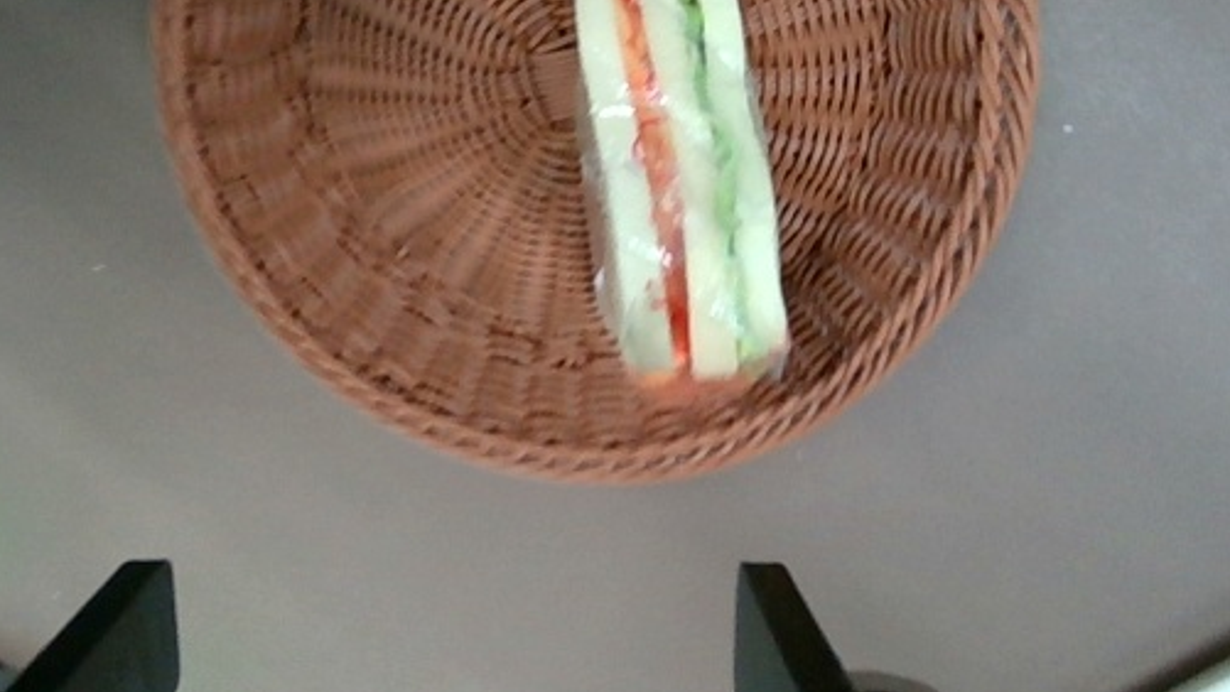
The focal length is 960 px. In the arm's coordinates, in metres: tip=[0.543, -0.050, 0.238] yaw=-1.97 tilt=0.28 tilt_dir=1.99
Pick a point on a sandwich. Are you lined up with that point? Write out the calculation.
Sandwich: pixel (678, 160)
Where the gripper would land: (590, 250)
Offset right in the image ~ 0.028 m
Offset up in the image ~ 0.038 m
Image right, in the arm's axes = (cos(yaw), sin(yaw)) = (cos(-1.97), sin(-1.97)) = (-0.389, -0.921)
Image up, in the arm's axes = (-sin(yaw), cos(yaw)) = (0.921, -0.389)
Move = offset right * image right + offset up * image up = 0.028 * (-0.389, -0.921) + 0.038 * (0.921, -0.389) = (0.024, -0.041) m
New position = tip + move = (0.543, -0.050) + (0.024, -0.041) = (0.567, -0.091) m
Length of the move = sqrt(0.024**2 + (-0.041)**2) = 0.048 m
Lined up (within 0.02 m)? 0.048 >= 0.02, so no
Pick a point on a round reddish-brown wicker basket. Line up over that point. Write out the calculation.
Round reddish-brown wicker basket: pixel (271, 136)
Where the gripper would land: (590, 250)
Offset right in the image ~ -0.130 m
Offset up in the image ~ 0.025 m
Image right, in the arm's axes = (cos(yaw), sin(yaw)) = (cos(-1.97), sin(-1.97)) = (-0.389, -0.921)
Image up, in the arm's axes = (-sin(yaw), cos(yaw)) = (0.921, -0.389)
Move = offset right * image right + offset up * image up = -0.130 * (-0.389, -0.921) + 0.025 * (0.921, -0.389) = (0.074, 0.110) m
New position = tip + move = (0.543, -0.050) + (0.074, 0.110) = (0.617, 0.060) m
Length of the move = sqrt(0.074**2 + 0.110**2) = 0.133 m
Lined up before moving (within 0.02 m)? 0.133 >= 0.02, so no
